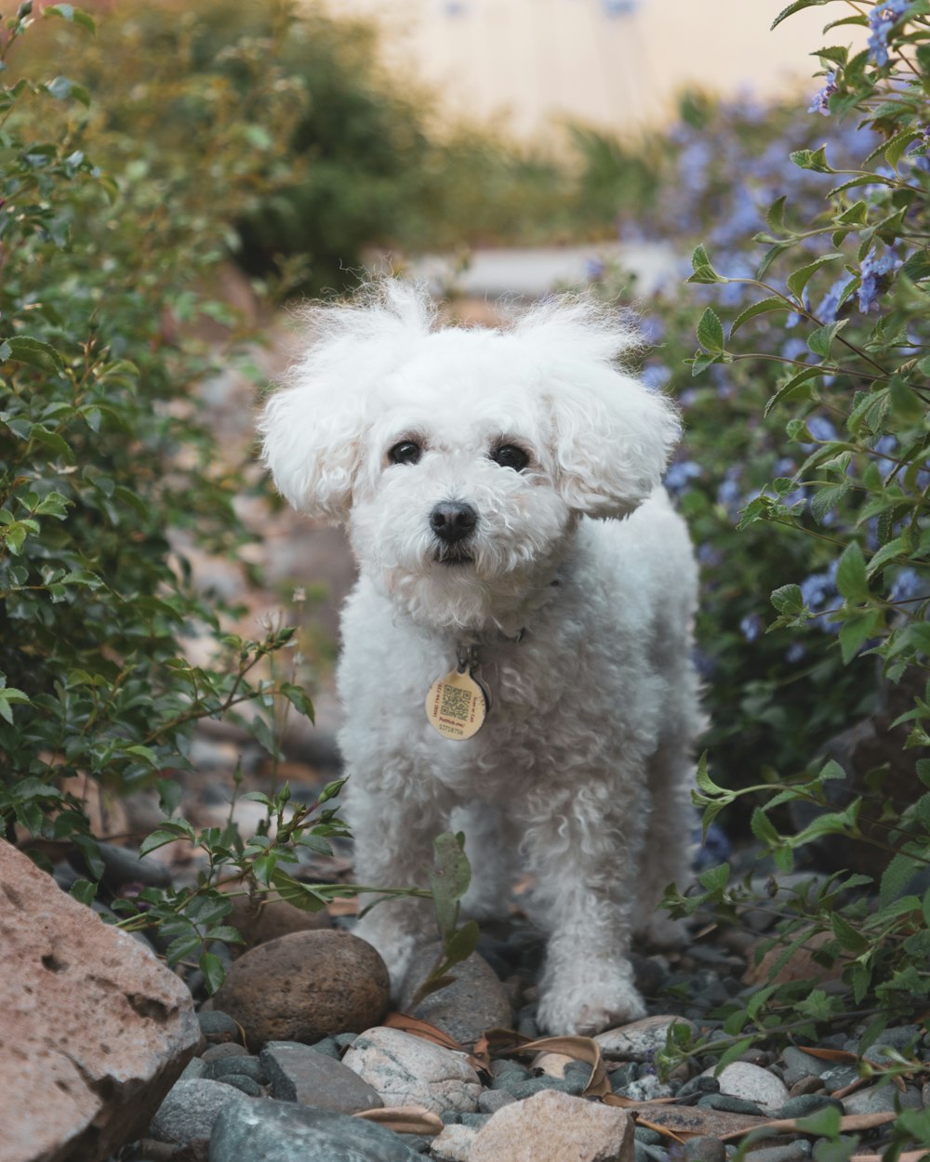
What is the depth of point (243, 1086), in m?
2.307
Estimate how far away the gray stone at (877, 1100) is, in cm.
221.9
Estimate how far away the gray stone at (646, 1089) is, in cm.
244.9
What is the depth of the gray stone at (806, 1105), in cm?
225.0
